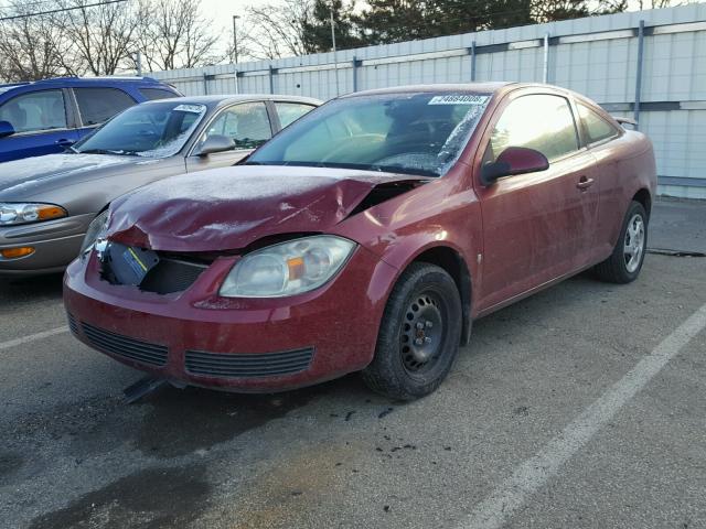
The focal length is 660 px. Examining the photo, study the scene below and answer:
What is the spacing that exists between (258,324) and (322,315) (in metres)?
0.27

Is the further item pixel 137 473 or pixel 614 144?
pixel 614 144

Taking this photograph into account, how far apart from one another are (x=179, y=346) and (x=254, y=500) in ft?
2.27

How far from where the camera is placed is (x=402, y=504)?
244 centimetres

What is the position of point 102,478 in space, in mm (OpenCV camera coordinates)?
(-999, 854, 2646)

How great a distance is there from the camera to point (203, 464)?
273 cm

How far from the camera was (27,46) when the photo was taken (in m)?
35.4

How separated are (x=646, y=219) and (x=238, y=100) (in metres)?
3.76

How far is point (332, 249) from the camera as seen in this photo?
2814 millimetres

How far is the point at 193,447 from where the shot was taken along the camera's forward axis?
2.87 m

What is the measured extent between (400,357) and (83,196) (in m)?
3.08

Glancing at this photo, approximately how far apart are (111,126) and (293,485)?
475 centimetres

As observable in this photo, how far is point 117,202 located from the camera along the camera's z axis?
3463 millimetres

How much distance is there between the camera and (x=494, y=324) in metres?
4.47

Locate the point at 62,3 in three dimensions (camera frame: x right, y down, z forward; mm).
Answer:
(-16253, -14588, 37156)

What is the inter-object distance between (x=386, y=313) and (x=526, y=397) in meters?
0.90

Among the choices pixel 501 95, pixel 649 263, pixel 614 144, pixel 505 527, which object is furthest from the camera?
pixel 649 263

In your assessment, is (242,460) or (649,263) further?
(649,263)

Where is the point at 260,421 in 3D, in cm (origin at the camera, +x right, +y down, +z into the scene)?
(-43, 74, 311)

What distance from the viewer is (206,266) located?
2.81m

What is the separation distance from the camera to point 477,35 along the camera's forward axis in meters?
12.2

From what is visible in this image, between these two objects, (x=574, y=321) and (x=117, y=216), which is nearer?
(x=117, y=216)

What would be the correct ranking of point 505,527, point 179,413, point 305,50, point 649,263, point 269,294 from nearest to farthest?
point 505,527 → point 269,294 → point 179,413 → point 649,263 → point 305,50
